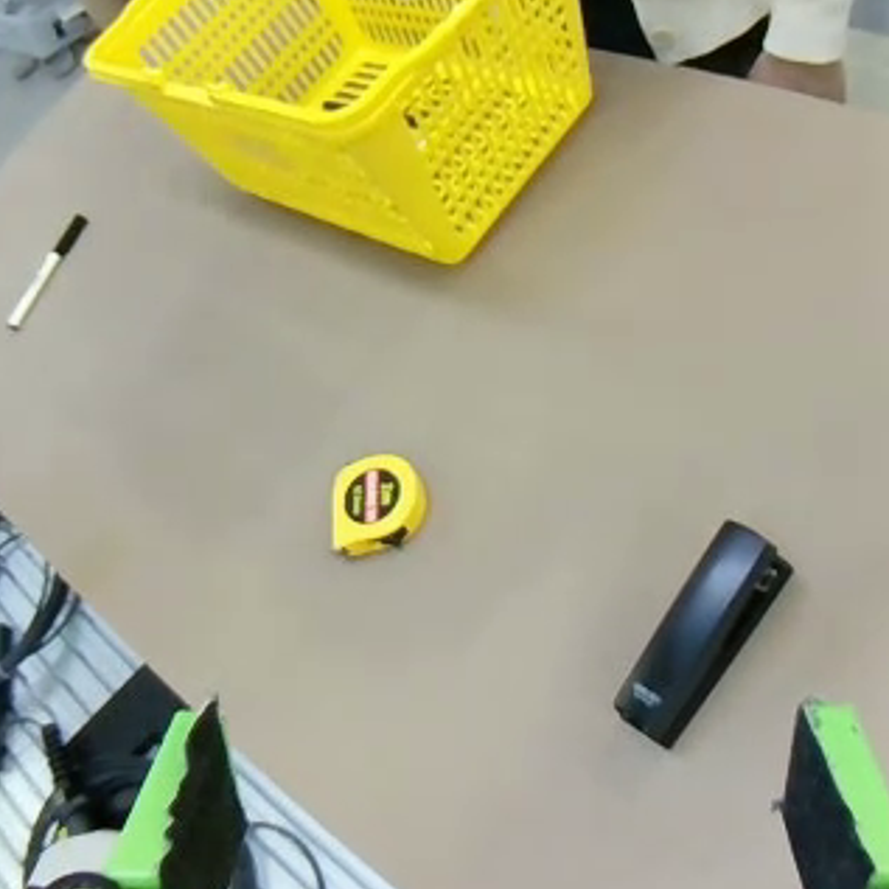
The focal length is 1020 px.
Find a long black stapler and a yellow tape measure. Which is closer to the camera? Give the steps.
Long black stapler: pixel (702, 632), depth ~ 48.8 cm
Yellow tape measure: pixel (374, 506), depth ~ 62.9 cm
Comparison: 48.8 < 62.9
Closer: long black stapler
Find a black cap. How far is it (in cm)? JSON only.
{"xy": [74, 234], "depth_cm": 95.3}
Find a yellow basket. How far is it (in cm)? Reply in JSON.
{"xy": [357, 51], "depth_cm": 91.0}
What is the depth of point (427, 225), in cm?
68.1
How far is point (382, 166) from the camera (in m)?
0.614
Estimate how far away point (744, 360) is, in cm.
61.2
